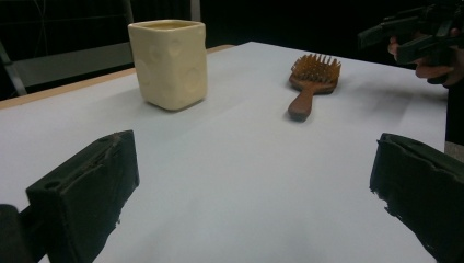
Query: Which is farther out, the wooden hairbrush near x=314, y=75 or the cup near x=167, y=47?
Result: the wooden hairbrush
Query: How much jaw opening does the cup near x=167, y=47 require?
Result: 9.8cm
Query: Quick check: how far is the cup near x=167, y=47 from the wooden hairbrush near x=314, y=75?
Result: 25.9cm
